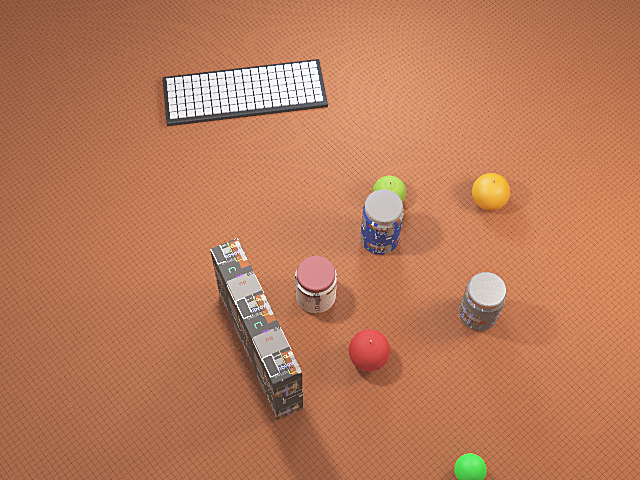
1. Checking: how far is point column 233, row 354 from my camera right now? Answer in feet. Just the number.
5.9
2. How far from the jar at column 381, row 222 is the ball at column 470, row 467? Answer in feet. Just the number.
1.6
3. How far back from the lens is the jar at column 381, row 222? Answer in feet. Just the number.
5.9
